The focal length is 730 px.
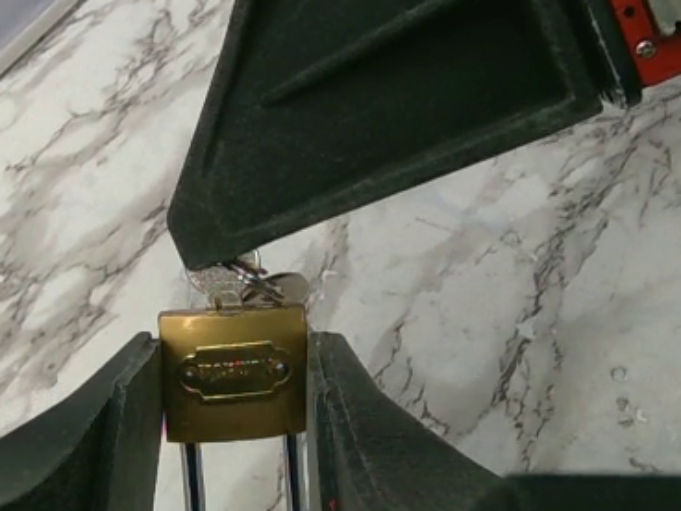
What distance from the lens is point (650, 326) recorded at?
28.9cm

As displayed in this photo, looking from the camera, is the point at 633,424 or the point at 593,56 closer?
the point at 593,56

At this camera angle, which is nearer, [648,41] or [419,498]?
[419,498]

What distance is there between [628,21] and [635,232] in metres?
0.234

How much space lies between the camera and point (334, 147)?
0.127 m

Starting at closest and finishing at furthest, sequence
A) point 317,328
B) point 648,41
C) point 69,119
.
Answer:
point 648,41
point 317,328
point 69,119

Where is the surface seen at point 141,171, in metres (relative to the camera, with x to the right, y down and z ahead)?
(-0.113, -0.048, 0.403)

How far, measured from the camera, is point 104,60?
1.533ft

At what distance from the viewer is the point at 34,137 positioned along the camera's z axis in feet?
1.457

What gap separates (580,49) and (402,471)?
0.202ft

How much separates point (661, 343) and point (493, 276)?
0.226 ft

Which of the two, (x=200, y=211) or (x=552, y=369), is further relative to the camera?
(x=552, y=369)

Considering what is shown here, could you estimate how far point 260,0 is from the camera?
0.405 ft

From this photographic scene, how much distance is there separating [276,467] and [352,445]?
0.712ft

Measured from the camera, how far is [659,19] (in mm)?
90

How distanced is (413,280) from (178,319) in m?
0.194

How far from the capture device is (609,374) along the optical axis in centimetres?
28.3

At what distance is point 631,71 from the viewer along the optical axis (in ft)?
0.312

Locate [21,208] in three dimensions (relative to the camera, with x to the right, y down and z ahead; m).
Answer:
(-0.189, -0.028, 0.413)

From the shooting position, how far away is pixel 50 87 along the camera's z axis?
467 millimetres

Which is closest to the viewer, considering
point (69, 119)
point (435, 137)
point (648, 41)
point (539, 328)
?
point (648, 41)

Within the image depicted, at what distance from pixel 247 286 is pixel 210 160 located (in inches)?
1.09

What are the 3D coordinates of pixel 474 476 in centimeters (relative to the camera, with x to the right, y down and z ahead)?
(1.4, 2.3, 7.8)
